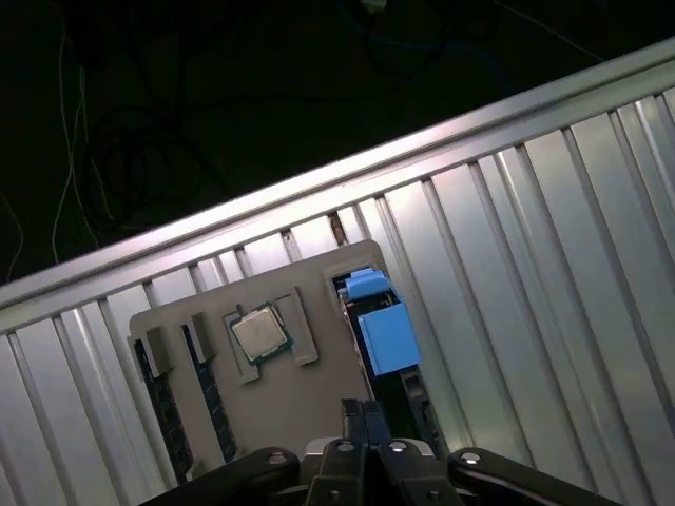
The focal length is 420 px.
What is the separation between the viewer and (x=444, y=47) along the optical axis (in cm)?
112.1

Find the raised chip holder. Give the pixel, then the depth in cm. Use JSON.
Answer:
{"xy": [258, 335], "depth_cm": 31.2}

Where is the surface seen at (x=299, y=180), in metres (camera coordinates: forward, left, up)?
(0.331, 0.031, 0.062)

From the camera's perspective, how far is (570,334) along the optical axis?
0.330 metres

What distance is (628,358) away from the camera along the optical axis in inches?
12.98

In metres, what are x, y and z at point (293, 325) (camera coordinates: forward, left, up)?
(0.316, 0.033, -0.050)

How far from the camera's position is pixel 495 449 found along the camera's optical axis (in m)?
0.331

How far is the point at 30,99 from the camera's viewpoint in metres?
1.162

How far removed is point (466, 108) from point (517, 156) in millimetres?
875

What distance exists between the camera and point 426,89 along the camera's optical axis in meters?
1.119

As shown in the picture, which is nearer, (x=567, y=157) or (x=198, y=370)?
(x=198, y=370)

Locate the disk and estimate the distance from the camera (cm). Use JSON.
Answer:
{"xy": [385, 332], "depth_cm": 17.2}

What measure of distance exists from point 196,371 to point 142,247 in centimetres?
11.0

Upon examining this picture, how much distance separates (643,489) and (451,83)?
1029 mm

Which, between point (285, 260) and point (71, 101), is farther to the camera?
point (71, 101)

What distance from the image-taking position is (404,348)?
0.172 m

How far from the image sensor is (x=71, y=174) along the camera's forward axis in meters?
1.158

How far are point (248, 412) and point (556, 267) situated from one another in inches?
10.63

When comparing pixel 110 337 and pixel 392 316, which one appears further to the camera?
pixel 110 337
